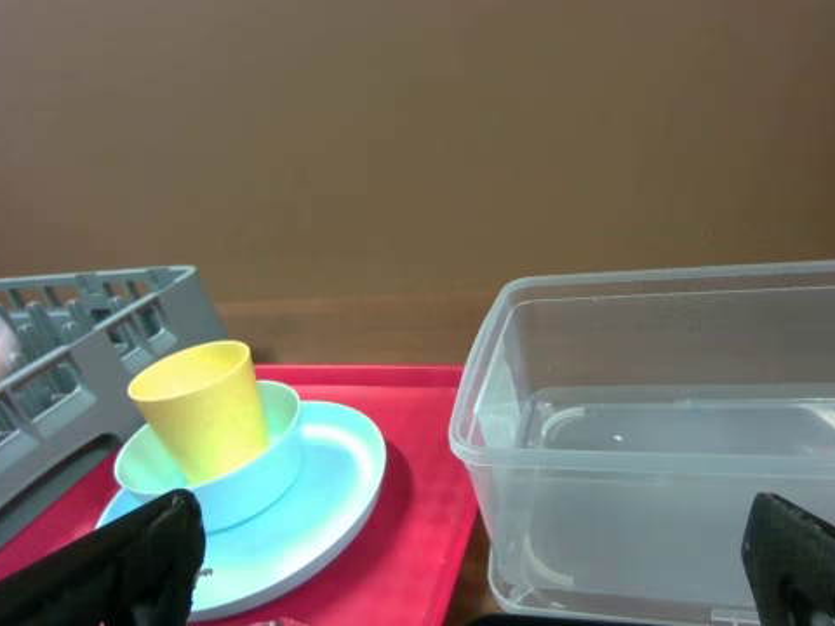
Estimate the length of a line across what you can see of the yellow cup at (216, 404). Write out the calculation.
Actual span ≈ 6.6 cm
Endpoints: (157, 434), (256, 385)
Span in the image = √((256 − 157)² + (434 − 385)²) = 110 px
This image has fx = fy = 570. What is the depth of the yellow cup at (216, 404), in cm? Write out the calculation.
Distance from the camera = focal length × actual span ÷ span in the image = 570 × 6.6 ÷ 110 = 34.2 cm
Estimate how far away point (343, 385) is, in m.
0.489
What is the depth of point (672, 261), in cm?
58.0
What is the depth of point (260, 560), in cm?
32.1
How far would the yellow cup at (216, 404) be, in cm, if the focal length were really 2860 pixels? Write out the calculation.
Distance from the camera = focal length × actual span ÷ span in the image = 2860 × 6.6 ÷ 110 = 171.6 cm
